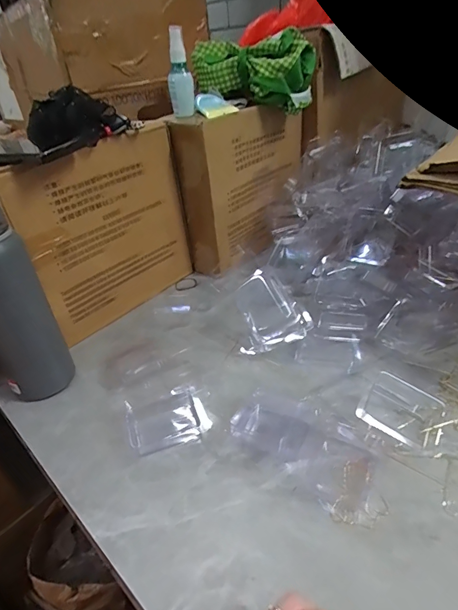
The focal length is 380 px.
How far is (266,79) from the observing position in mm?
629

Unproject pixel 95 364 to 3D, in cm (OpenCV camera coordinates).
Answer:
(-19.2, 8.6, 55.2)

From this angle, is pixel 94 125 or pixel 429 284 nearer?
pixel 94 125

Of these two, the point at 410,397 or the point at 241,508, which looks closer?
the point at 241,508

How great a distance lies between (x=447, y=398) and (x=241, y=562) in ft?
0.97

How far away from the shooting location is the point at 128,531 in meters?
0.36

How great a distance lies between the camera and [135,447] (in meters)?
0.43

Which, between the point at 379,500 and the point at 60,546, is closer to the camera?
the point at 379,500

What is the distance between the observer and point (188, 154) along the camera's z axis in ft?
2.05

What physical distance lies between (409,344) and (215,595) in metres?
0.38

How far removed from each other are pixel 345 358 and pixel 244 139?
0.40 m

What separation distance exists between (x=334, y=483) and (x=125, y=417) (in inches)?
9.73

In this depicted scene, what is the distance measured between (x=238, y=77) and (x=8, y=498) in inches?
33.28

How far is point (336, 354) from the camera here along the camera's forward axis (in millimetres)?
517

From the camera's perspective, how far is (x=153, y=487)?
0.39 metres

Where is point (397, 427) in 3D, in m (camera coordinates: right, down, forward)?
(0.185, 0.135, 0.423)

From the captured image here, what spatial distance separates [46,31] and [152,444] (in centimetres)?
74.8

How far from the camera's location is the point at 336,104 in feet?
2.52

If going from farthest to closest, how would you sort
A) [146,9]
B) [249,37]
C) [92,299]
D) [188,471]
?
[249,37]
[146,9]
[92,299]
[188,471]

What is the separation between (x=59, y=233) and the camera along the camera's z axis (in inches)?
20.90

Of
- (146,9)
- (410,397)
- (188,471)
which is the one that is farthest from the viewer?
(146,9)

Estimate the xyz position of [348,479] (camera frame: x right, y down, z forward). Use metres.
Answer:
(0.116, 0.170, 0.375)

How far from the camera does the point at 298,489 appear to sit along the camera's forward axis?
37.4cm
